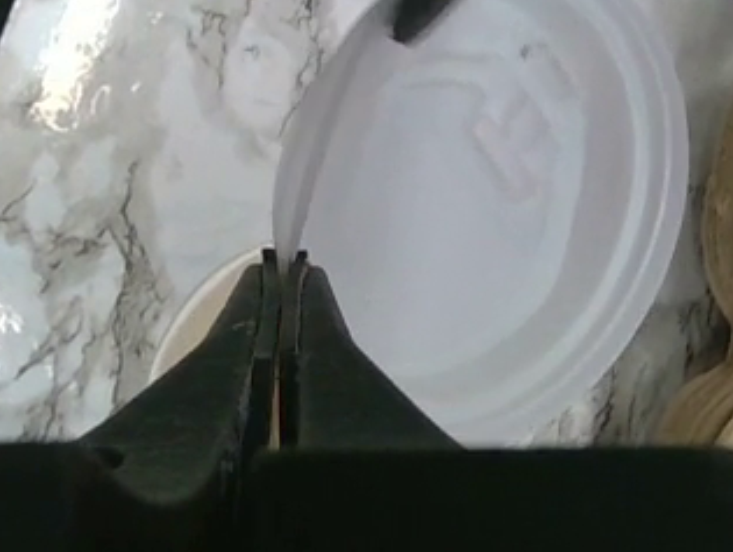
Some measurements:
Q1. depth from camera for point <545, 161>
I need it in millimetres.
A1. 181

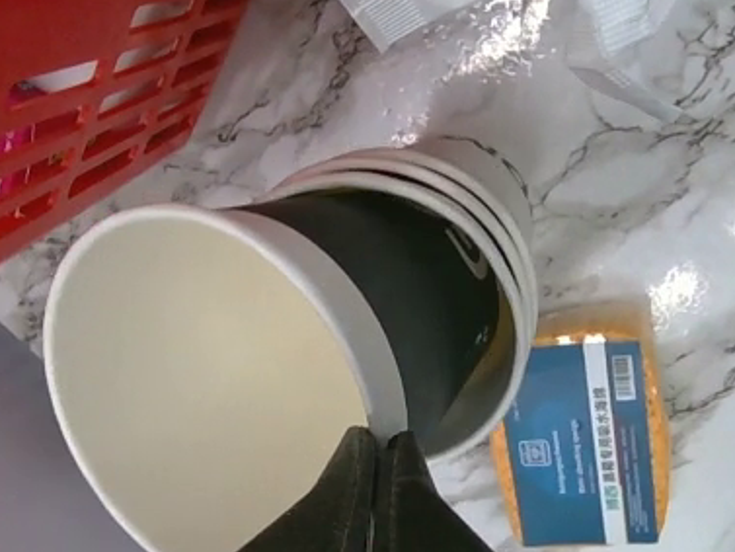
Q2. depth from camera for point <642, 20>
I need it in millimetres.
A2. 103

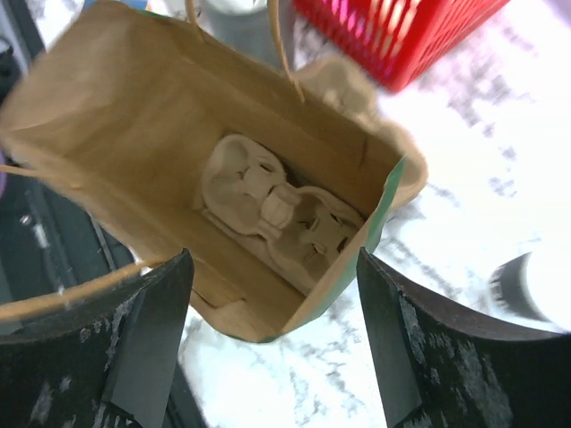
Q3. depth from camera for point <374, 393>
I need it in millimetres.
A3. 399

